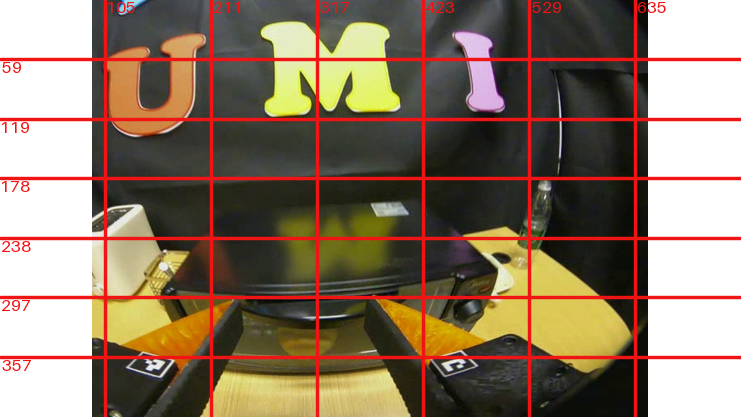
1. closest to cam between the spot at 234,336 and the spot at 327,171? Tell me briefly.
The spot at 234,336, it seems.
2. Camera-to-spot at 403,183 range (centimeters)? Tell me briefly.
About 64.6 centimeters from the camera.
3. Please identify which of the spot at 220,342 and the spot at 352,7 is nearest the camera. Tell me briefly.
Pretty sure it's the spot at 220,342.
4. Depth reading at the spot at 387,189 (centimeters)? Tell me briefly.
The camera is 63.7 centimeters from the spot at 387,189.
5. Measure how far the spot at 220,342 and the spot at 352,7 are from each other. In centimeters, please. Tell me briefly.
Straight line: 73.1 centimeters.
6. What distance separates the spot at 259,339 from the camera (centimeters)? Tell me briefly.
The camera is 20.8 centimeters from the spot at 259,339.
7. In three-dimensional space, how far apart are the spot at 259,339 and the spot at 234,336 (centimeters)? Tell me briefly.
Roughly 12.2 centimeters.
